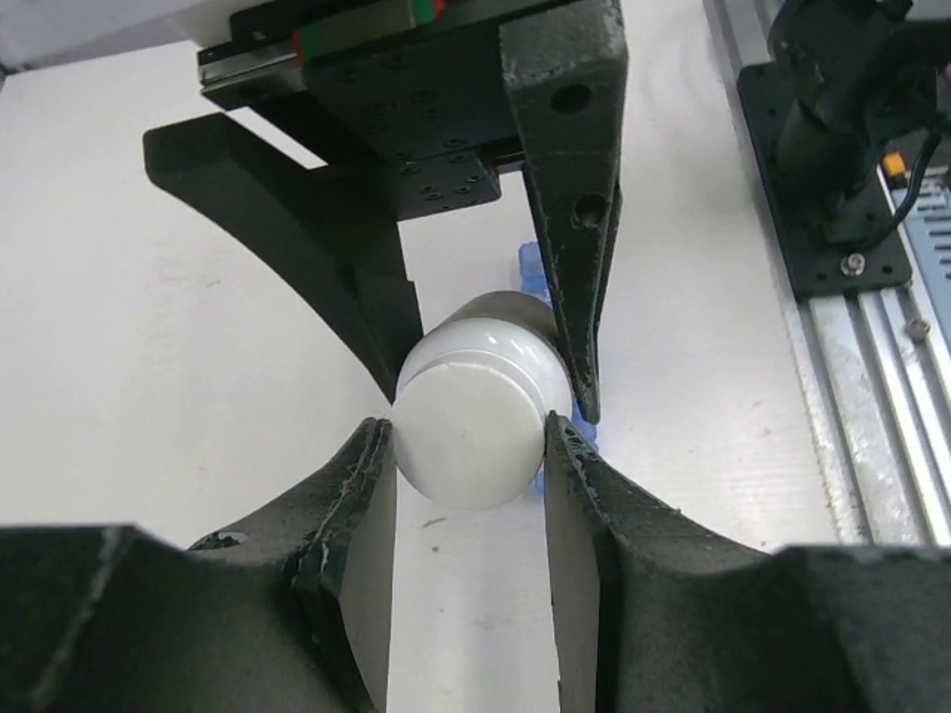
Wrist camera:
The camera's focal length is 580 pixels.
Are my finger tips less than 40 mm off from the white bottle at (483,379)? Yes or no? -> yes
